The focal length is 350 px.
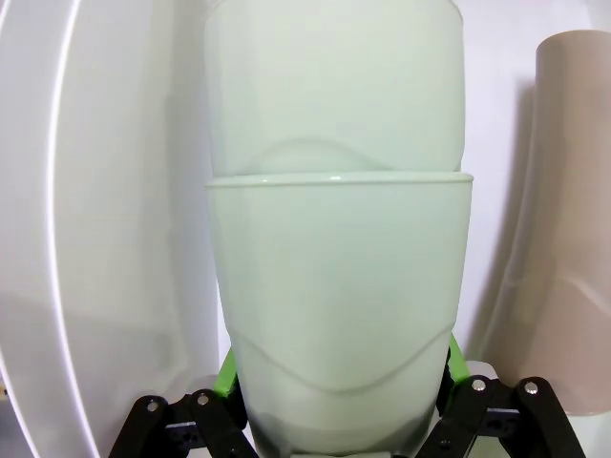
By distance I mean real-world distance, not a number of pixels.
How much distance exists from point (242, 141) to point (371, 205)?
0.091 feet

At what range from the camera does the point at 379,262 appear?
0.065 meters

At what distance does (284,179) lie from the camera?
6.1 cm

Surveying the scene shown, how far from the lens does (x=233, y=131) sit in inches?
2.59

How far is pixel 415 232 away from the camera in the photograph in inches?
2.56

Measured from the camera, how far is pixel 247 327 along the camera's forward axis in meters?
0.079

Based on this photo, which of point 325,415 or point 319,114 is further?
point 325,415

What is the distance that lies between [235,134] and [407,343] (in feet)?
0.193

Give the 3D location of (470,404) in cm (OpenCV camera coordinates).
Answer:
(4.5, 4.6, 8.1)

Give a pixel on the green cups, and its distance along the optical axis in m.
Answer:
(339,287), 0.067 m

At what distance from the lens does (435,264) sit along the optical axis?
0.230ft

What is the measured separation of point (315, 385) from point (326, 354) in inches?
0.40

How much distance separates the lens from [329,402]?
3.07 inches

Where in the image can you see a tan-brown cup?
(573,192)

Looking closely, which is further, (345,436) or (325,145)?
(345,436)

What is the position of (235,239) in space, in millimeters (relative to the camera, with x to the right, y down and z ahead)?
(-15, 0, 71)

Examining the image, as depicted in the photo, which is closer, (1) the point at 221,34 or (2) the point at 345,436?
(1) the point at 221,34

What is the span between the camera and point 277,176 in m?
0.062
